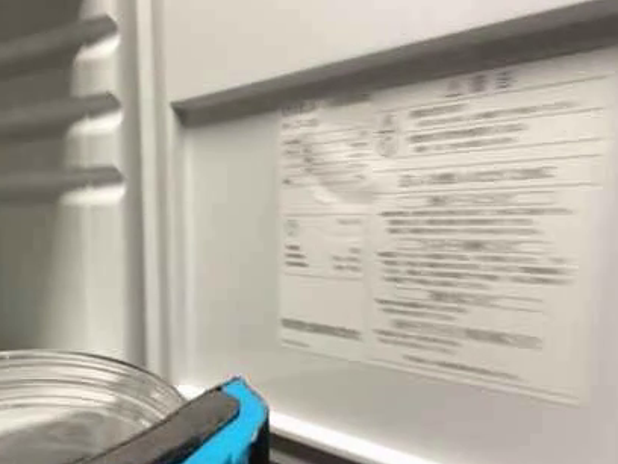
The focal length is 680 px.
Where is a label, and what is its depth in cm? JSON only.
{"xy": [444, 199], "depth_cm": 26.3}
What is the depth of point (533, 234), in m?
0.238
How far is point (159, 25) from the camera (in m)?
0.380
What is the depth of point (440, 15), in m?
0.253
